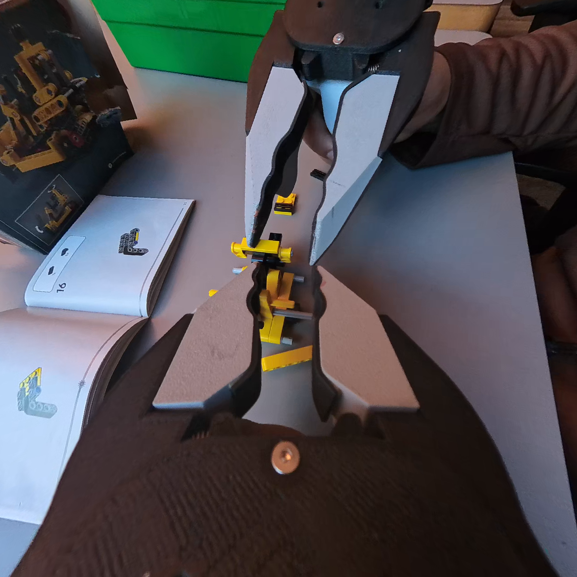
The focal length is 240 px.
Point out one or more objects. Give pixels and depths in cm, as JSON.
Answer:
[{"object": "grey table", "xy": [421, 281], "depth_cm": 18.4}, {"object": "open booklet", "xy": [106, 249], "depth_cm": 20.1}, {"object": "yellow crossbar", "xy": [261, 248], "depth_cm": 15.3}, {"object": "loose yellow beam", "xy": [287, 357], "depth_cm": 15.6}, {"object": "lego model", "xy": [276, 307], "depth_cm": 15.6}]

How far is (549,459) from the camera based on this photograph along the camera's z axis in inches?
5.19

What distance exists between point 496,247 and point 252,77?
214mm

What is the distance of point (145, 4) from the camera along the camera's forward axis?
0.935ft

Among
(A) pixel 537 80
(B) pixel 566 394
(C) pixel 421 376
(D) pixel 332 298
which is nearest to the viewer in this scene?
(C) pixel 421 376

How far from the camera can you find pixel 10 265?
20.9 cm

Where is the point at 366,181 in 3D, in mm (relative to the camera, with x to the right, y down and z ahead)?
(41, -56, 127)

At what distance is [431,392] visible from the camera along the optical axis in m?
0.07

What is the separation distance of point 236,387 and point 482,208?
0.834 feet

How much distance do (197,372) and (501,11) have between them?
7.995 ft

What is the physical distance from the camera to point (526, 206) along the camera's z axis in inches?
15.38

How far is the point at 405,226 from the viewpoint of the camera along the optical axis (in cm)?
20.8

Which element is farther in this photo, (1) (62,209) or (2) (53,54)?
(1) (62,209)

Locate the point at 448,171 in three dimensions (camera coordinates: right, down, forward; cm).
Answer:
(15.5, -11.3, 23.5)

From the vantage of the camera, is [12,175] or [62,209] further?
[62,209]

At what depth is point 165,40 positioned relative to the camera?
0.31 metres

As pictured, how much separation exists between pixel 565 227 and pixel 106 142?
59.3 centimetres

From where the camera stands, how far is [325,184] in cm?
13.0
